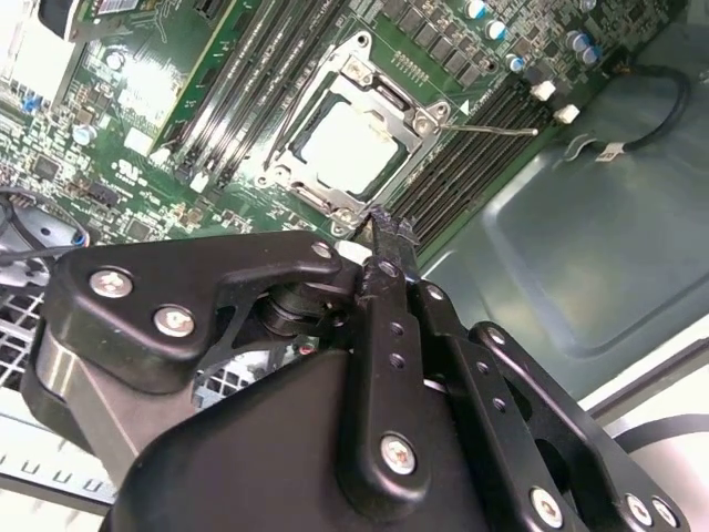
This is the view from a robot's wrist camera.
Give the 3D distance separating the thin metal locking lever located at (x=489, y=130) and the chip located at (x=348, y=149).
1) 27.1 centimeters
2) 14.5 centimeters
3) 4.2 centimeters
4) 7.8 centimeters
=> 4)
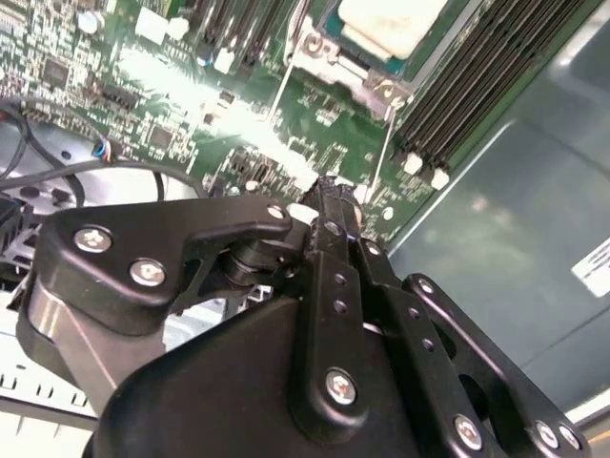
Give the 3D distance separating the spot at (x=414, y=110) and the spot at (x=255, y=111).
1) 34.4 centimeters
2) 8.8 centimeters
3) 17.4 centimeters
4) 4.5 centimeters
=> 2)
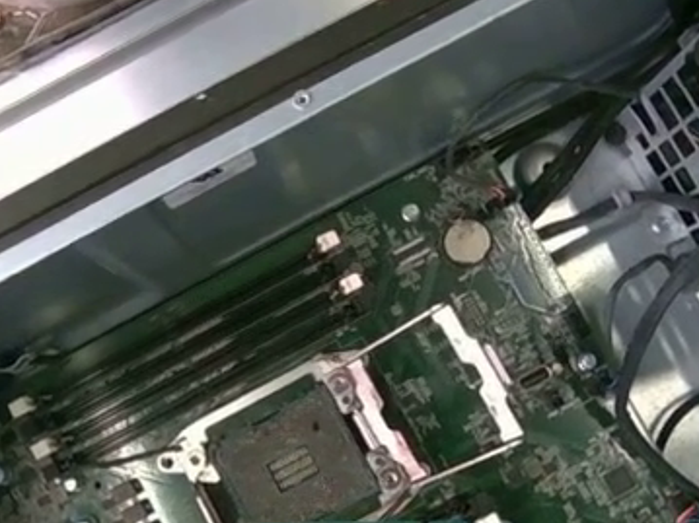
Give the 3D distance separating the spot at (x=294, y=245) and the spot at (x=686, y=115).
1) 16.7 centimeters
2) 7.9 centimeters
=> 1)
